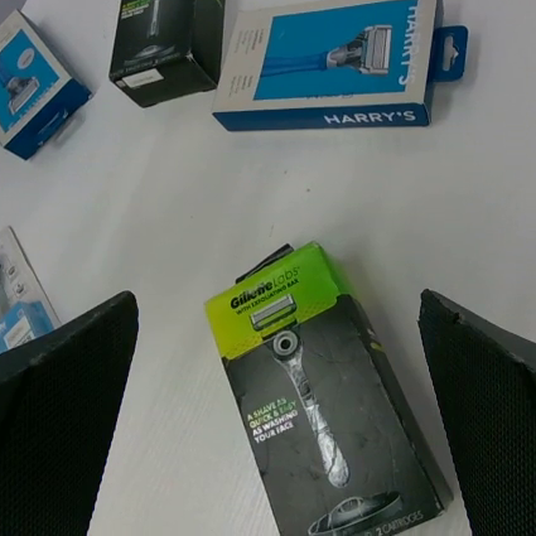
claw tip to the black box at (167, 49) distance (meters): 0.39
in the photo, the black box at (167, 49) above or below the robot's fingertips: above
